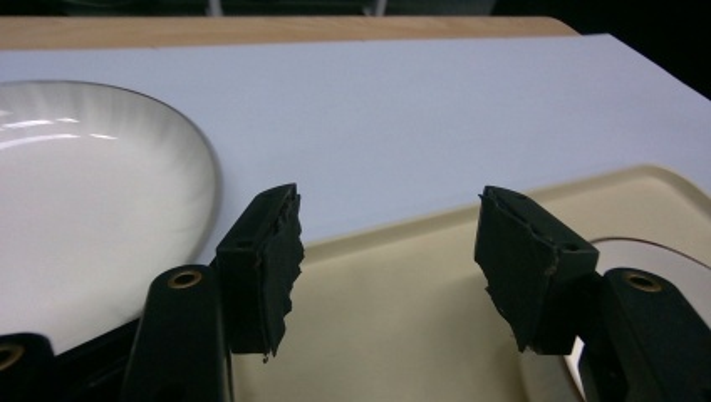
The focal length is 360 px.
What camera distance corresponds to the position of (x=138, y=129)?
0.222 m

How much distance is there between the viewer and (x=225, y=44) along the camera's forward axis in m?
0.366

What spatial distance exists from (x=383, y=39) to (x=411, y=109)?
163 millimetres

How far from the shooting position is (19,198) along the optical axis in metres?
0.191

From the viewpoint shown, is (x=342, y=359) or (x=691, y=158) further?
(x=691, y=158)

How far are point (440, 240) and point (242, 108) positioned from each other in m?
0.177

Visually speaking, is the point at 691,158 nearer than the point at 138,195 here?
No

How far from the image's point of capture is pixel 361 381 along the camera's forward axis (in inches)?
6.61

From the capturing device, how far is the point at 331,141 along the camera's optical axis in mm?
271

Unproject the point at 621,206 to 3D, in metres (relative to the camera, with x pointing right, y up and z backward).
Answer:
(0.207, -0.005, -0.279)

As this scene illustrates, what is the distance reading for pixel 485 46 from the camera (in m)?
0.429

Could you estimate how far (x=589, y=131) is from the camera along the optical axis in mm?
349

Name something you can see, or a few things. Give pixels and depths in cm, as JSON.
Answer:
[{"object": "tray", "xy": [403, 309], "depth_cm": 19.3}]

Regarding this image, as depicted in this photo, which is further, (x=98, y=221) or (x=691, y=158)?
(x=691, y=158)

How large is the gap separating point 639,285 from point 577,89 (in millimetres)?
413

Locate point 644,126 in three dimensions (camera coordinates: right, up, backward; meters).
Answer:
(0.304, 0.077, -0.376)

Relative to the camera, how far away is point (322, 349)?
173 mm

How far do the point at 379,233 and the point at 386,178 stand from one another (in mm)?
58
